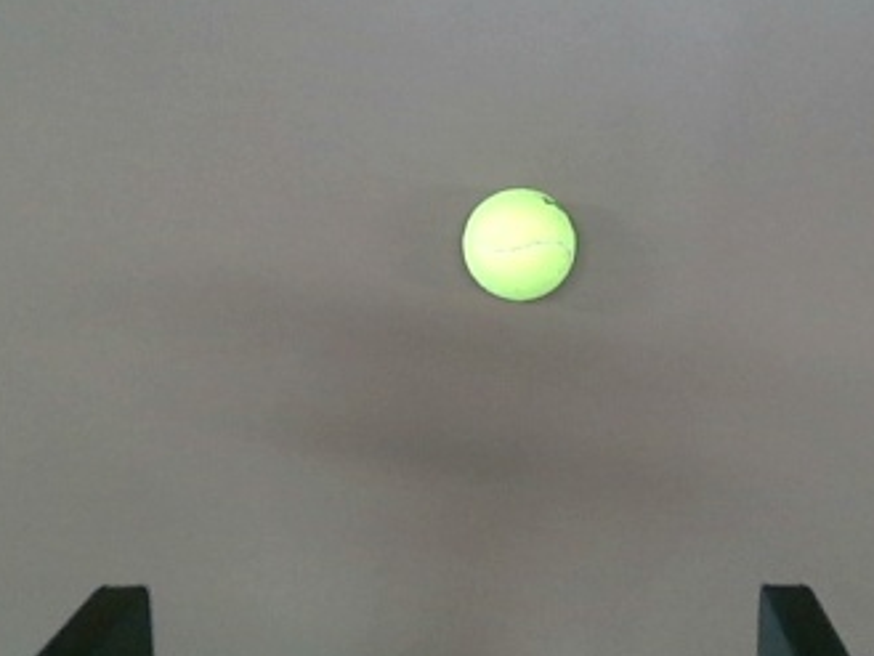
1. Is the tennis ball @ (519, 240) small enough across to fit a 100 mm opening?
yes
